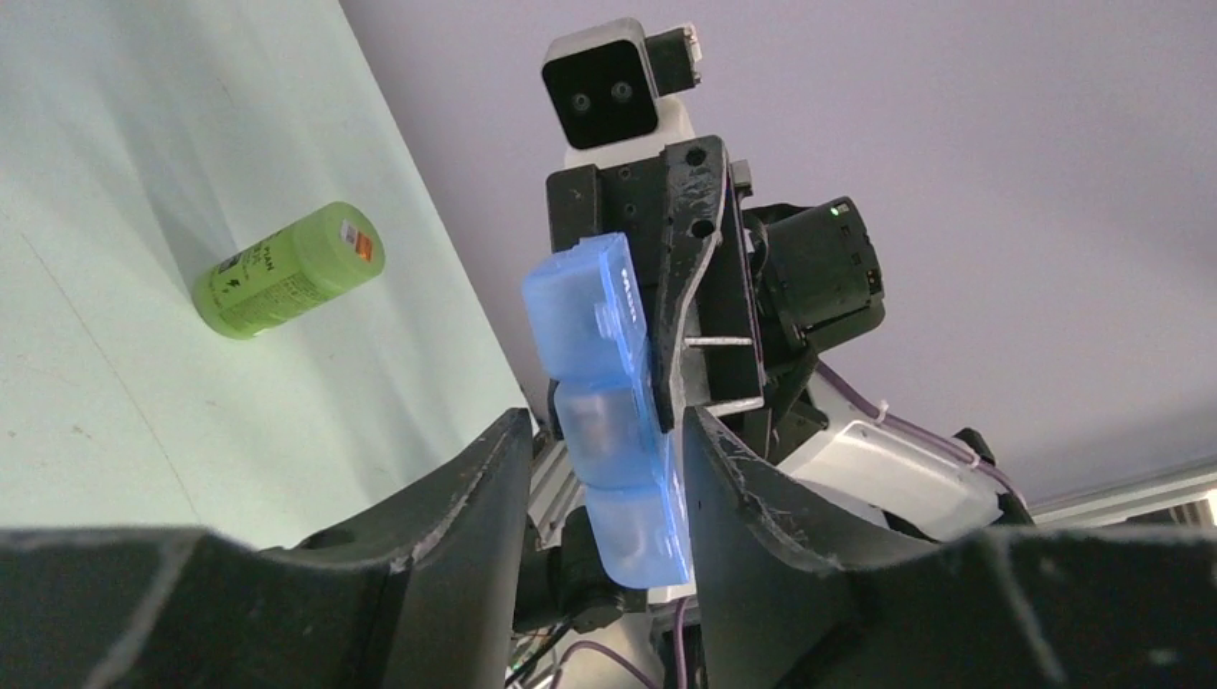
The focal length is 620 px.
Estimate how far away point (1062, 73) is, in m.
0.623
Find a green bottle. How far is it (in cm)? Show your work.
Location: (319, 257)
Edges: (200, 316), (374, 229)
Size in pixels = √((374 − 200)² + (316 − 229)²) = 195 px
Real size ≈ 11.7 cm
Distance from the camera = focal length × real size ÷ size in pixels = 620 × 11.7 ÷ 195 = 37.2 cm
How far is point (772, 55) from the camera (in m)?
0.677
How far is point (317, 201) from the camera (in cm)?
51.7
